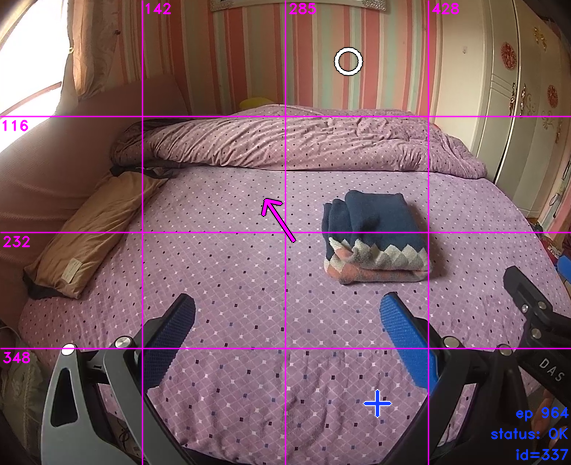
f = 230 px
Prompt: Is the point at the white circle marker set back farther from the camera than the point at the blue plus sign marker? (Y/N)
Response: Y

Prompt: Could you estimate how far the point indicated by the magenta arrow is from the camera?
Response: 798 millimetres

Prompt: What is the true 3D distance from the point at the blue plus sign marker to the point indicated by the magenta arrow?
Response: 696 millimetres

